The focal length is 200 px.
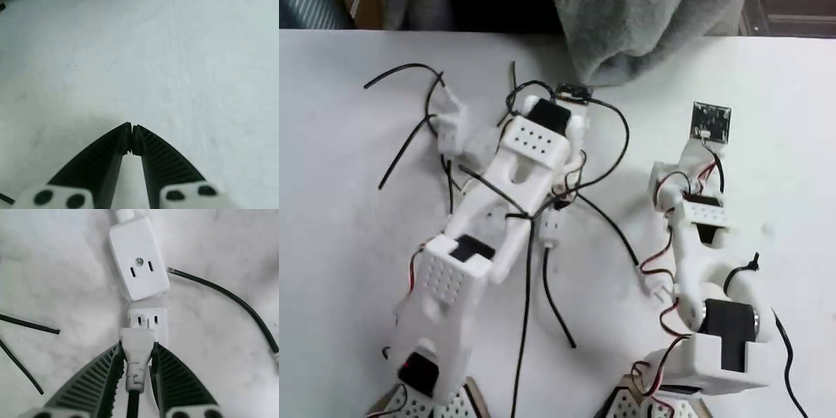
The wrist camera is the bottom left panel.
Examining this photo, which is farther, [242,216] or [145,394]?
[145,394]

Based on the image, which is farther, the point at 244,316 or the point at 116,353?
the point at 244,316

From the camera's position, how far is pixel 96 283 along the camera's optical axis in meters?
0.15

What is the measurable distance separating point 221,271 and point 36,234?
135 mm

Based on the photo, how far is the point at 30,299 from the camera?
0.16 m

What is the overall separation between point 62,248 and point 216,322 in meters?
0.14

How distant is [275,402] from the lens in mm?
213

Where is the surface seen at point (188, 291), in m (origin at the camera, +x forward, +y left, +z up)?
(0.157, -0.041, 0.016)

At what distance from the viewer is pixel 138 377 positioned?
0.11 m

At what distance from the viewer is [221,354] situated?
0.18 meters

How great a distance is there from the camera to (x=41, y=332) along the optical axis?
0.17 metres

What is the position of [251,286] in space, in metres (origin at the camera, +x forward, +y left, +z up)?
(0.155, -0.090, 0.020)

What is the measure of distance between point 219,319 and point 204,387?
0.306 feet

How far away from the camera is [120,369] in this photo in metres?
0.12

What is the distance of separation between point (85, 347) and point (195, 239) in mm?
128

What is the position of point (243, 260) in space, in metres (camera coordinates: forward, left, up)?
(0.146, -0.079, 0.038)

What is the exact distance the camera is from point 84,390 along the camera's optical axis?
3.45 inches

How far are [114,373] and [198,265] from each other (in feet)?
0.32

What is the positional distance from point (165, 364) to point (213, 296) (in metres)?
0.08

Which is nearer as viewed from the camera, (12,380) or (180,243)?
(180,243)

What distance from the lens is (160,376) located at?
0.10m
